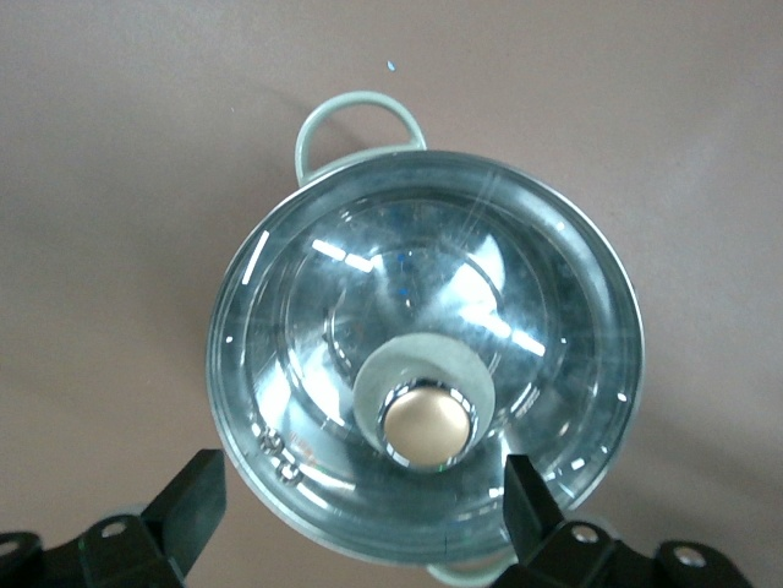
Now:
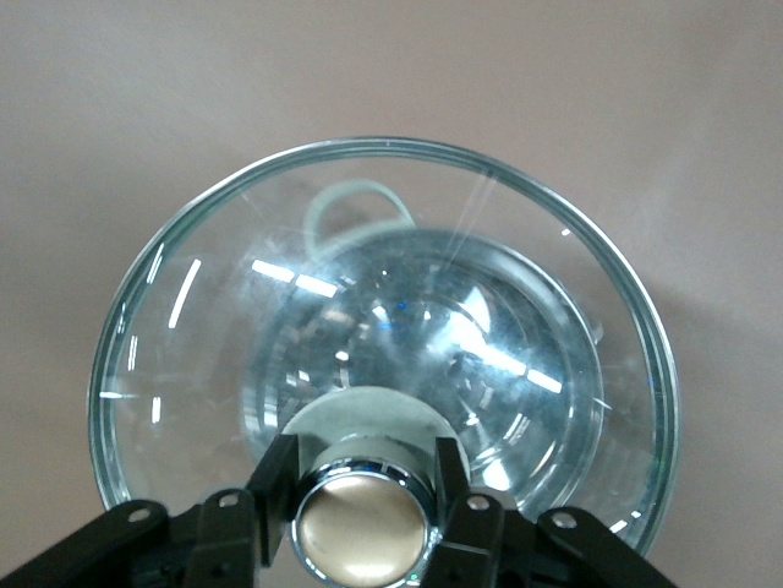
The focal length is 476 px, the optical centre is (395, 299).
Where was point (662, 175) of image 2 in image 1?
[716, 125]
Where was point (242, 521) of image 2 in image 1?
on the gripper
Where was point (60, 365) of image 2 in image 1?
[16, 299]
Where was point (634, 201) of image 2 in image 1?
[680, 153]
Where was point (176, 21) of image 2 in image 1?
out of view
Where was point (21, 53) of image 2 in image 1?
out of view
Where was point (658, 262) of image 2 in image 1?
[699, 227]
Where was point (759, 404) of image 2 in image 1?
out of view
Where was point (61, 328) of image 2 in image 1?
[17, 258]
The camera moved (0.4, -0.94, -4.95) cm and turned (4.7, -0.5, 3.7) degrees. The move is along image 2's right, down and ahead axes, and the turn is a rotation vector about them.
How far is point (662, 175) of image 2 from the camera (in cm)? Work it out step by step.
In image 1: (716, 125)
Lens distortion: small
Without the rotation = (716, 125) rotated by (-4.7, 0.5, -3.7) degrees = (703, 147)
Shift in x = 703 - 662 = 41 px
Pixels from centre = 703 - 395 = 308 px
Depth = (focal length * move right - pixels from centre * move ahead) / shift = (476 * 0.4 - 308 * (-4.95)) / 41 = (190.4 - (-1524.6)) / 41 = 1715 / 41 = 41.8 cm
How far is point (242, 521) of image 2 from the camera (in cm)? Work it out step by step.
In image 1: it moves with the camera, so can't triangulate
Depth ~ 10.7 cm
